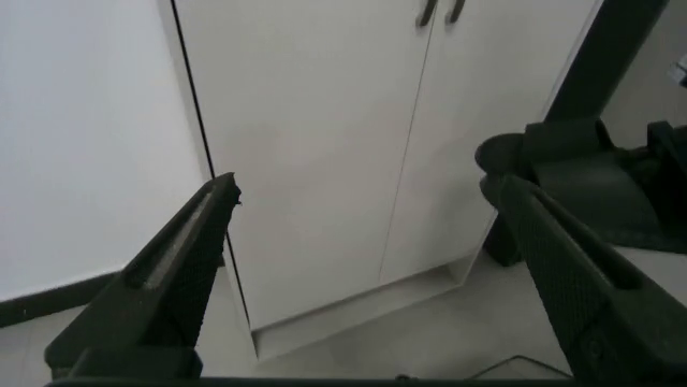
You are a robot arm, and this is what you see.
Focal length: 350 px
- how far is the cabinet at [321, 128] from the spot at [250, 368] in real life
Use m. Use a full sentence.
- The direct distance between the spot at [250, 368] and the cabinet at [321, 128] works out to 0.48m.
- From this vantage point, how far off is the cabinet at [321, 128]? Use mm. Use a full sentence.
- The distance from the camera to the cabinet at [321, 128] is 340mm.
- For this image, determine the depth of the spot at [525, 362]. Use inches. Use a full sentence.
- The distance between the lens and the spot at [525, 362] is 27in.
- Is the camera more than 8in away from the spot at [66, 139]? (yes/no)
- yes
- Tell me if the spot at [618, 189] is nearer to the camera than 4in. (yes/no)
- no
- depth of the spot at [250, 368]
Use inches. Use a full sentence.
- The spot at [250, 368] sits 24in from the camera.
